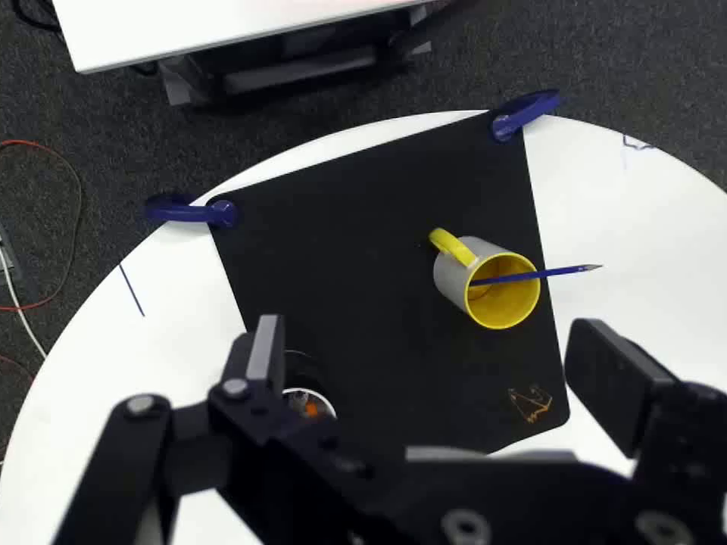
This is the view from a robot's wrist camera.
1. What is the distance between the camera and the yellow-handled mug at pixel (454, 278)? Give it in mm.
Around 569 millimeters.
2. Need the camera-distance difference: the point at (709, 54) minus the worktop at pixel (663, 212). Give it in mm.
Around 778 millimeters.
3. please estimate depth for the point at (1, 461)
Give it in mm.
Around 1295 millimeters.
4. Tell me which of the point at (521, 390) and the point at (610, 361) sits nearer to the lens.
The point at (610, 361).
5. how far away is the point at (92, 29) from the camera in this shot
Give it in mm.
Around 495 millimeters.
